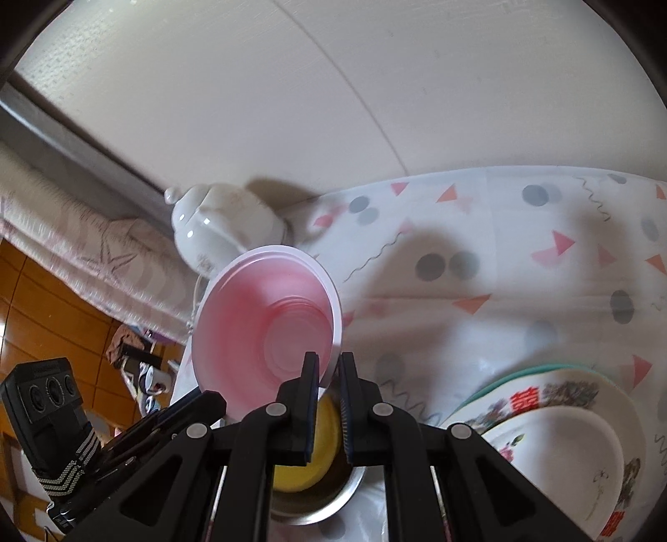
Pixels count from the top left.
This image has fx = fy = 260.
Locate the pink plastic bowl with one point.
(267, 321)
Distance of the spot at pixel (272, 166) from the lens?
359 mm
